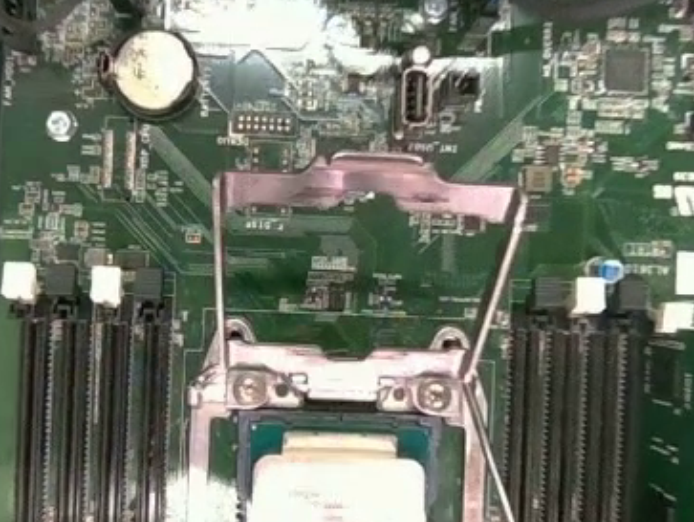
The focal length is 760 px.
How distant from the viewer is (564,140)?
0.668 feet

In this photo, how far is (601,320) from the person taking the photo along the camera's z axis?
196mm

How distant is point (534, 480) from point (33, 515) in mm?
129

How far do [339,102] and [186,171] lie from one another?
0.143 ft

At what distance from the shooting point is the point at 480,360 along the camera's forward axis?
0.200m

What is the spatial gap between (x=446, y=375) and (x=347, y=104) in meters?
0.075

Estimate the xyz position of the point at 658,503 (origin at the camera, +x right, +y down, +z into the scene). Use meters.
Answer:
(0.076, 0.059, 0.185)

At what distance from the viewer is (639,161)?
20.5 cm

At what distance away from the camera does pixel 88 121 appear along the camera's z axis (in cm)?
19.3

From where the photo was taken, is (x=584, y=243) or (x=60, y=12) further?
(x=584, y=243)

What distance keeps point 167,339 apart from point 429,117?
86 mm

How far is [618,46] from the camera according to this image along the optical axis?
0.675ft

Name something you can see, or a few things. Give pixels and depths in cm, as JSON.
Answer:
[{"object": "cpu", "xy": [316, 480], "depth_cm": 18.7}]

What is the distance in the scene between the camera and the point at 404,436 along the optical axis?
191 millimetres

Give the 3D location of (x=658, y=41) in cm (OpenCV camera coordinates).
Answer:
(8.3, -5.9, 20.7)

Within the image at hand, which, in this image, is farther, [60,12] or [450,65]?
[450,65]

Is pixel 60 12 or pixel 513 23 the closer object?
pixel 60 12

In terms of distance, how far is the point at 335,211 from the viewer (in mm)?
197
